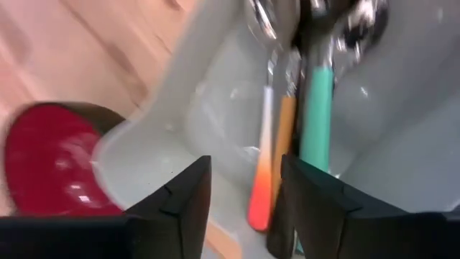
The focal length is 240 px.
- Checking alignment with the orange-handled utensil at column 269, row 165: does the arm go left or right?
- Right
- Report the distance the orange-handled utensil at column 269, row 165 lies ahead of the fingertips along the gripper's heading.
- Approx. 1.5 in
